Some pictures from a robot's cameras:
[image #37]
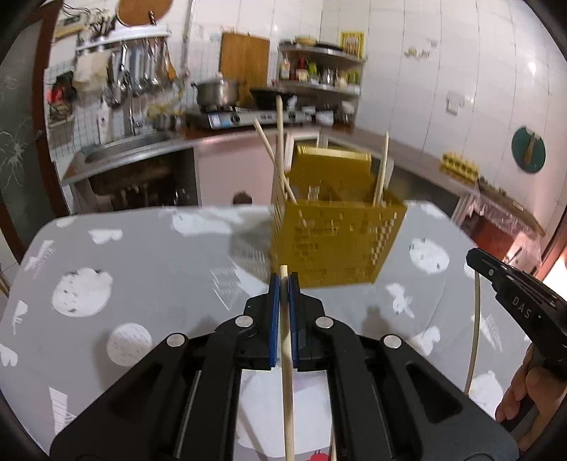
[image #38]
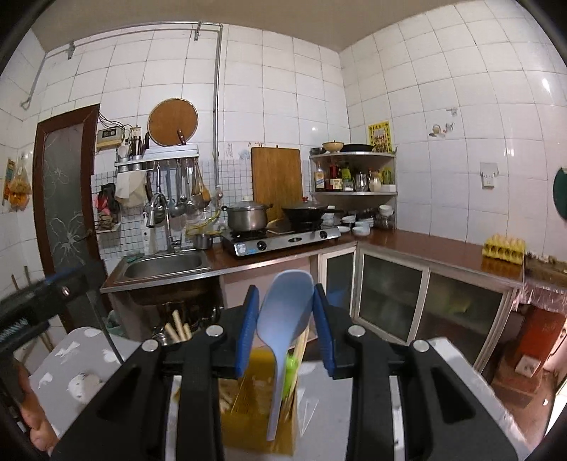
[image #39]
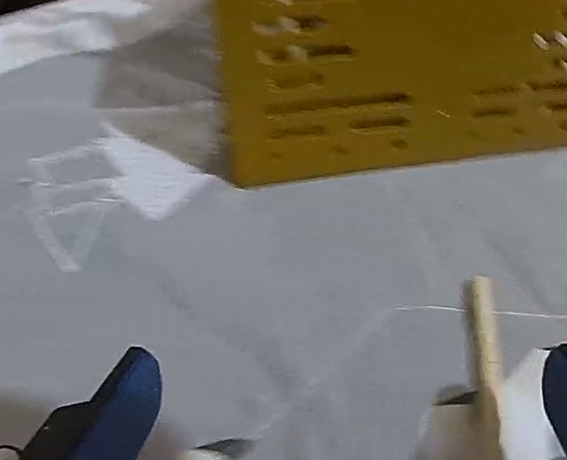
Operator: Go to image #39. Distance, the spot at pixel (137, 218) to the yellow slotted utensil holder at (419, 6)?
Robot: around 0.120 m
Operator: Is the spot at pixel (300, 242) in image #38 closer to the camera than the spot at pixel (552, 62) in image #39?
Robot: no
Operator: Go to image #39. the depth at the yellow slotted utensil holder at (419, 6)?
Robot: around 0.152 m
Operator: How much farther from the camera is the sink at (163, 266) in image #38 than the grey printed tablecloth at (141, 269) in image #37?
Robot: 0.792 m
